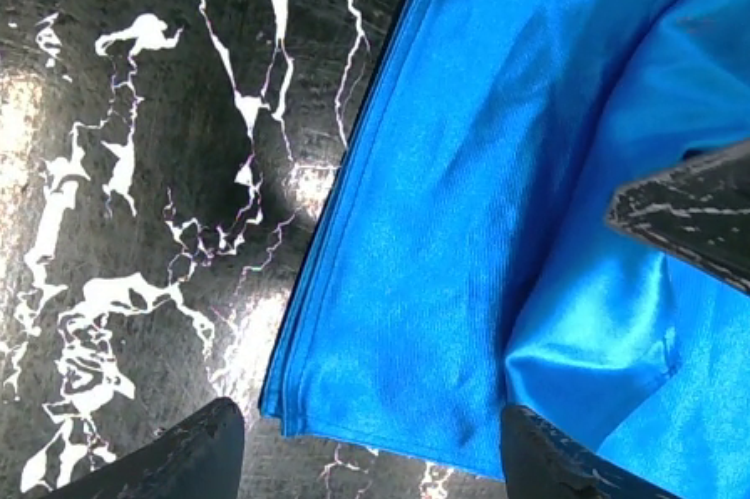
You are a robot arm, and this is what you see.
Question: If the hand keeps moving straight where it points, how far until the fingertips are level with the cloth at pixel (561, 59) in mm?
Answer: 134mm.

